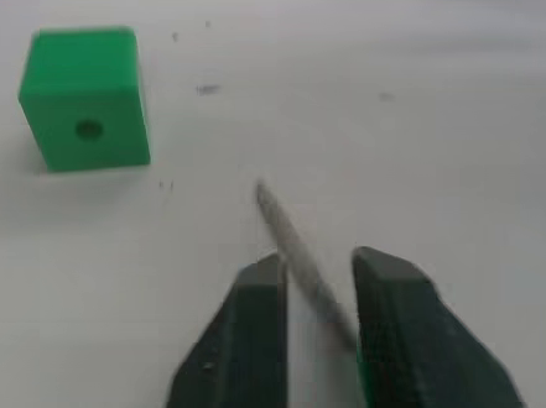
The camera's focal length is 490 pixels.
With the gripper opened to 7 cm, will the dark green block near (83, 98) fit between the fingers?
Yep.
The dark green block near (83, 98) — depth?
I'd say 0.123 m.
